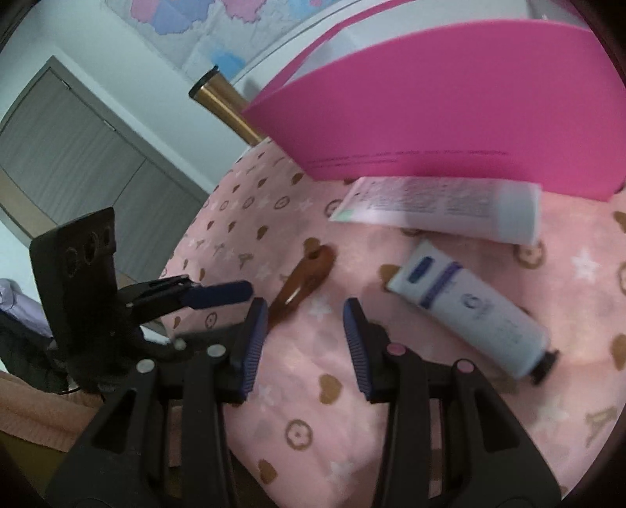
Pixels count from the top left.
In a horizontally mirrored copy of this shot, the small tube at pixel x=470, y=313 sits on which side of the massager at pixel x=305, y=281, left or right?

left

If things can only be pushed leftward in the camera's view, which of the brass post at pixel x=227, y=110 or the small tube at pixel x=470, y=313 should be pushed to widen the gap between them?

the brass post

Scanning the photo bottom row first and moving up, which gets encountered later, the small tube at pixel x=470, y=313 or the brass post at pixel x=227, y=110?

the brass post

